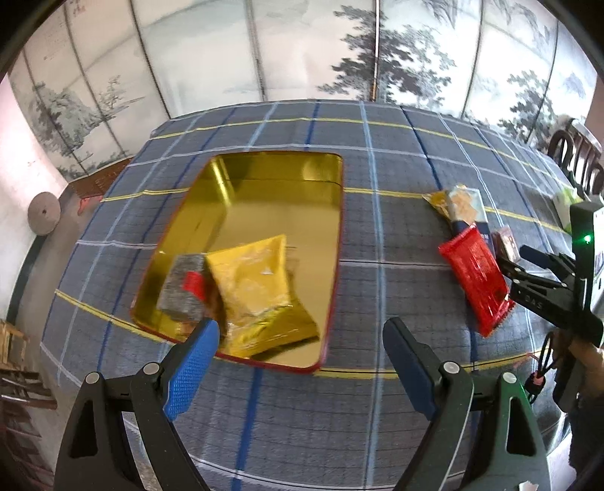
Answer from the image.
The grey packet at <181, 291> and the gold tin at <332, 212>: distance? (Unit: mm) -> That's roughly 187 millimeters.
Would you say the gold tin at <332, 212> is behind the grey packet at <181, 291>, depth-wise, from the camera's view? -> Yes.
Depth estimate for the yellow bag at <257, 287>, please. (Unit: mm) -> Somewhere near 180 millimeters.
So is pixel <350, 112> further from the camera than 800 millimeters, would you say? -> No.
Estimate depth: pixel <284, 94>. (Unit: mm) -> Roughly 859 millimeters from the viewpoint.
